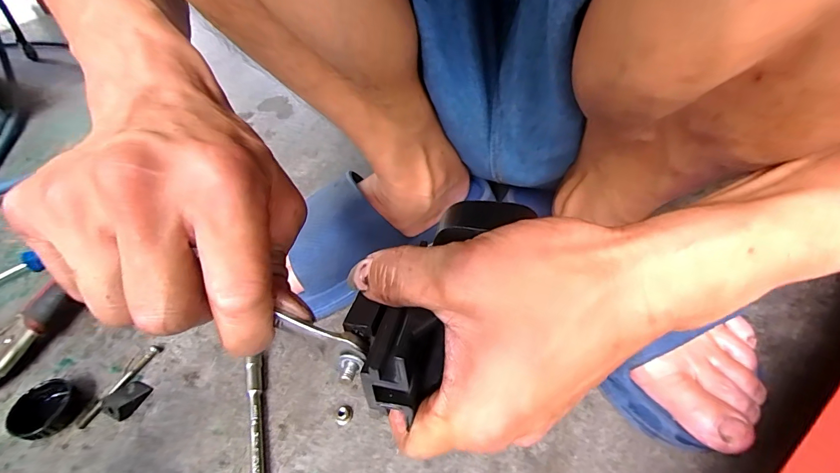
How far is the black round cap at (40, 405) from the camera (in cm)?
32.7
